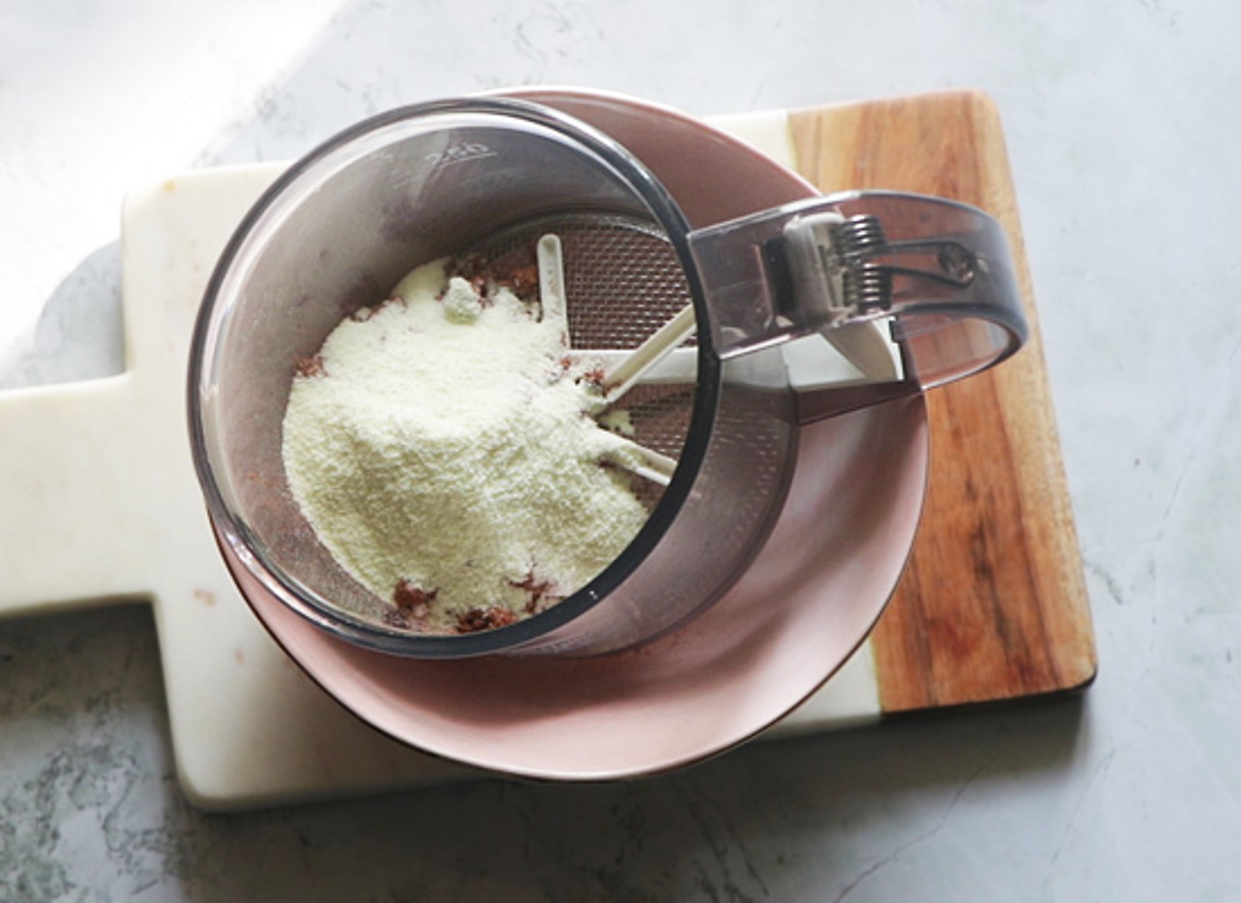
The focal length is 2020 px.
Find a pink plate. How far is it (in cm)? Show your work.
Pixel: (716, 646)
Edge pixels: (520, 775), (811, 193)
Span in pixels = √((811 - 520)² + (775 - 193)²) = 651 px
Physical span ≈ 13.9 cm
Depth = focal length × physical span / span in pixels = 2020 × 13.9 / 651 = 43.1 cm
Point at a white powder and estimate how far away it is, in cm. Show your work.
Pixel: (459, 452)
Edge pixels: (337, 330), (585, 583)
Span in pixels = √((585 - 337)² + (583 - 330)²) = 354 px
Physical span ≈ 7.3 cm
Depth = focal length × physical span / span in pixels = 2020 × 7.3 / 354 = 41.7 cm
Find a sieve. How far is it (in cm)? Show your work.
Pixel: (610, 314)
Edge pixels: (190, 369), (1016, 308)
Span in pixels = √((1016 - 190)² + (369 - 308)²) = 828 px
Physical span ≈ 17.5 cm
Depth = focal length × physical span / span in pixels = 2020 × 17.5 / 828 = 42.7 cm
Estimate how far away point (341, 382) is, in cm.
42.8
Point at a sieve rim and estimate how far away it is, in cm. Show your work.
Pixel: (229, 296)
Edge pixels: (314, 621), (571, 116)
Span in pixels = √((571 - 314)² + (621 - 116)²) = 567 px
Physical span ≈ 11.5 cm
Depth = focal length × physical span / span in pixels = 2020 × 11.5 / 567 = 41.0 cm
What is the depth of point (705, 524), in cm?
43.1
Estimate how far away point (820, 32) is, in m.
0.522
